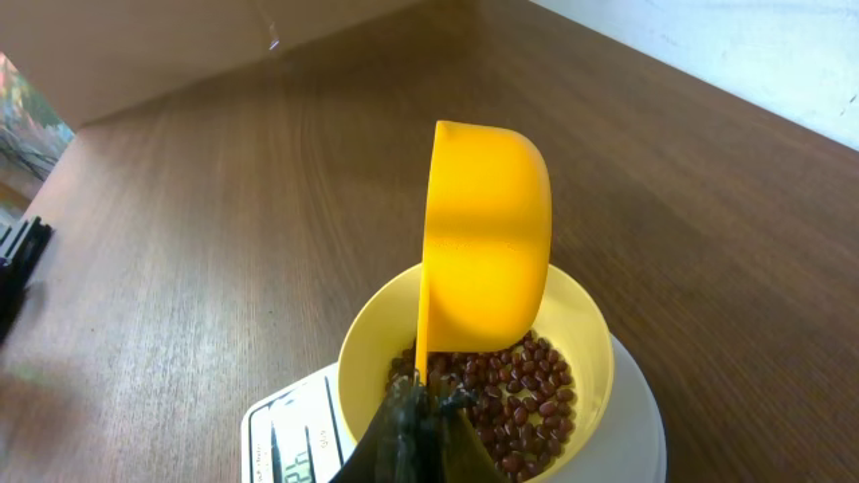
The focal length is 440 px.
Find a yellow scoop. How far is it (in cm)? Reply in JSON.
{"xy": [487, 228], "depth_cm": 9.5}
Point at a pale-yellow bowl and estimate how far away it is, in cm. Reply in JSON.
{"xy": [571, 324], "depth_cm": 20.8}
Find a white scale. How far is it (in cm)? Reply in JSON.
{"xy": [297, 444], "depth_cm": 24.6}
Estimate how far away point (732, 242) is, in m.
0.297
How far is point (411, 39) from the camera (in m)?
0.709
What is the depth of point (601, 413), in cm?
15.6
